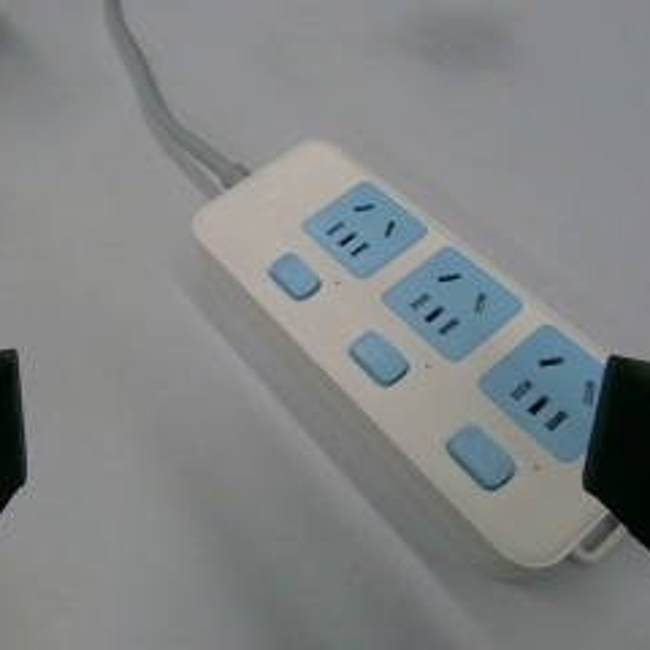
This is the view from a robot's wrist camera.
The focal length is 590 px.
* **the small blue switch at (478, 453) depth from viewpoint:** 16.9cm
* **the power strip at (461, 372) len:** 17.5cm
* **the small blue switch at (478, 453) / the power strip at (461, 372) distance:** 2.6cm
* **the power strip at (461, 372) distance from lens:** 18.3cm
